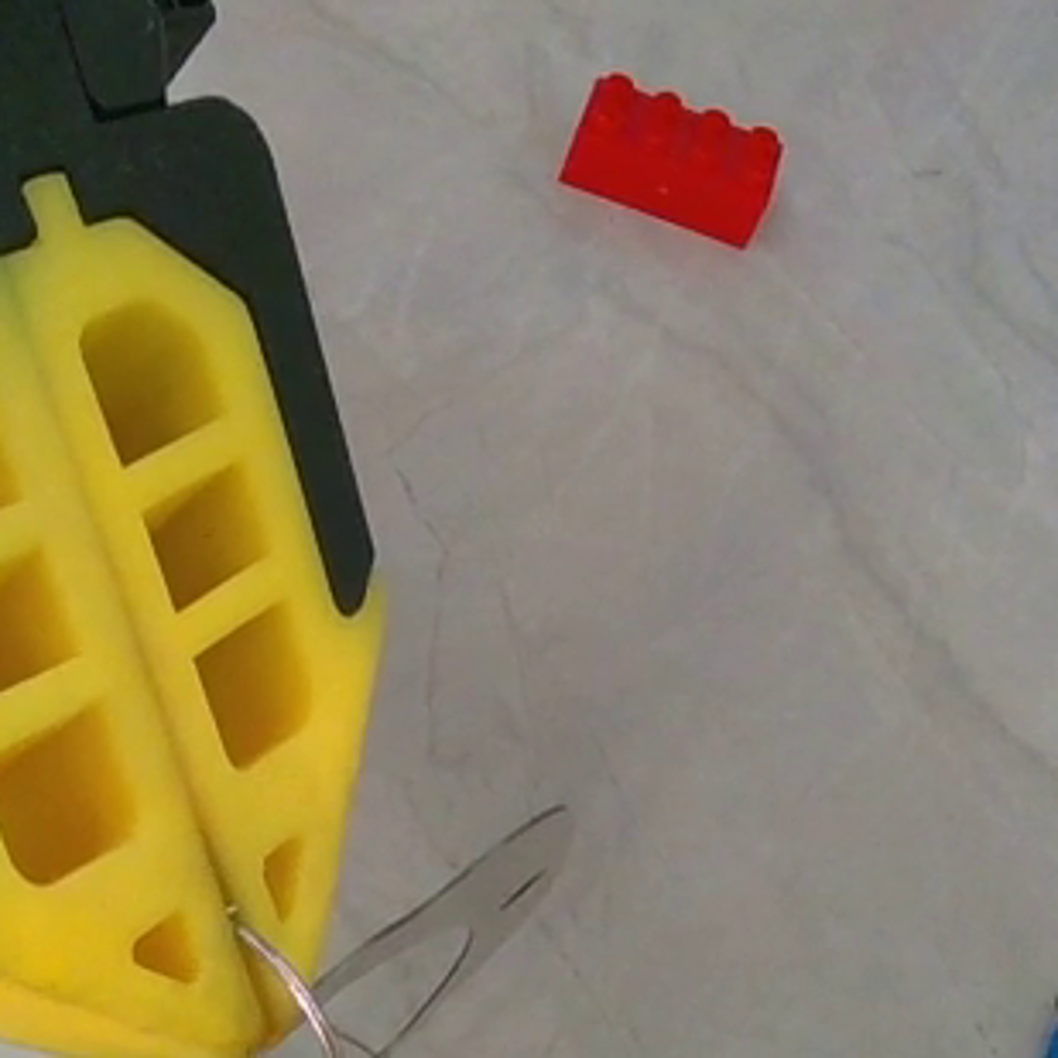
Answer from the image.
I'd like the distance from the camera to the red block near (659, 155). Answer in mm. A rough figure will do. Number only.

415

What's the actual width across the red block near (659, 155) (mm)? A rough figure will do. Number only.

33

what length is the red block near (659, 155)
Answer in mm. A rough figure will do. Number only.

63

